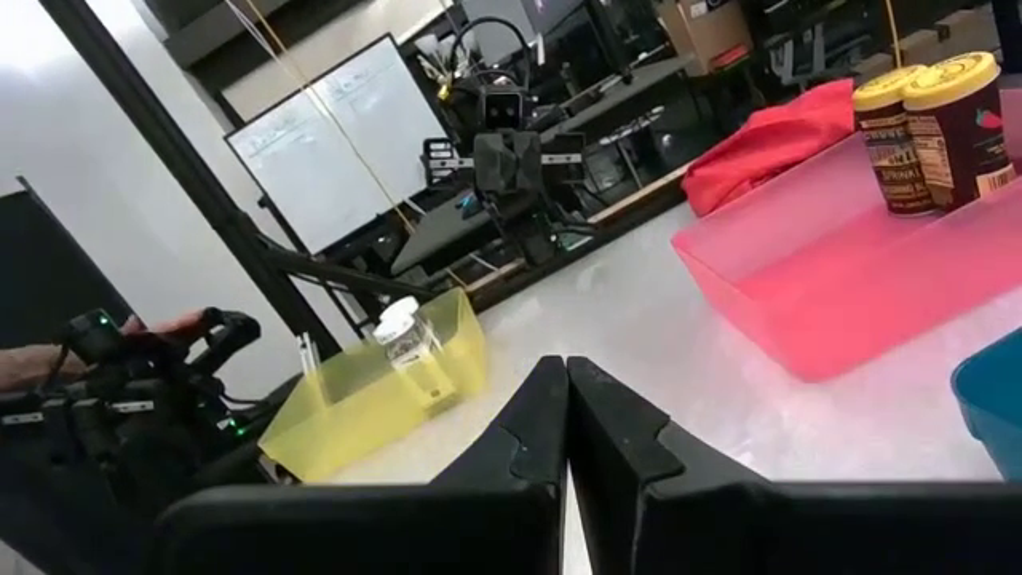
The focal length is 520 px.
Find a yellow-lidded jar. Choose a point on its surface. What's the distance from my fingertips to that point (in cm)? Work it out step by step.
Where the fingertips would meet: at (570, 378), depth ≈ 10.9 cm
Yellow-lidded jar: at (882, 120), depth ≈ 38.9 cm
Forward = object depth − fingertip depth = 38.9 − 10.9 = 28.0 cm
Right of the fingertips ≈ 26.4 cm
Down from the fingertips ≈ -14.7 cm
Straight-line distance = √(forward² + right² + down²) = √(28.0² + 26.4² + (-14.7)²) = 41.2 cm
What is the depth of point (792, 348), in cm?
31.5
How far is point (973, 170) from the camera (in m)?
0.34
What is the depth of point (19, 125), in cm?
230.3
